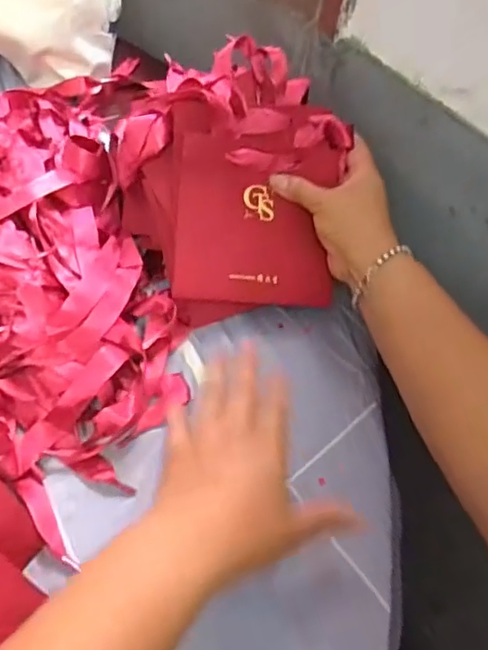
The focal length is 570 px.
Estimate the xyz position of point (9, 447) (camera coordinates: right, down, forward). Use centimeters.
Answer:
(-16.2, 8.4, 38.9)

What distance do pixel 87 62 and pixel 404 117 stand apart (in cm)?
40.1

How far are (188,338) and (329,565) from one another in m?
0.205

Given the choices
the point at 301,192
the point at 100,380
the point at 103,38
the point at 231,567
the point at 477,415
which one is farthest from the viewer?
the point at 103,38

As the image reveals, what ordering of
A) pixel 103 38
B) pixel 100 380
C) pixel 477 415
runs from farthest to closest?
pixel 103 38 → pixel 100 380 → pixel 477 415

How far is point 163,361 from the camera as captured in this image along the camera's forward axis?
0.460 m

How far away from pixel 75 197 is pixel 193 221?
11.6 cm

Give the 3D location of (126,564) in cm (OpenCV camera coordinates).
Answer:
(-5.9, 11.9, 28.8)

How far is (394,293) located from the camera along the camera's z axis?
0.426 meters

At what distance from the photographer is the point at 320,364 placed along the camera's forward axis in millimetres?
500

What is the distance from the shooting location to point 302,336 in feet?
1.681

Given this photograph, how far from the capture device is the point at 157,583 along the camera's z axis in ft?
0.944

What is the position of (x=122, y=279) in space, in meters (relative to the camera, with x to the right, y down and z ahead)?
(-0.099, -0.037, 0.456)

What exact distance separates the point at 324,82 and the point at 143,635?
478 mm

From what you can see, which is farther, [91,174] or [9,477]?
[91,174]

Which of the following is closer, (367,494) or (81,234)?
(367,494)

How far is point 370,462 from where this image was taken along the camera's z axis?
1.424 feet

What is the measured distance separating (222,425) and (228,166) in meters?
0.222

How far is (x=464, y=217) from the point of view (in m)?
0.469

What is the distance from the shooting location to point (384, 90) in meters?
0.485

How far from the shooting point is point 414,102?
0.466 metres

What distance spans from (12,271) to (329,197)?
0.256 metres
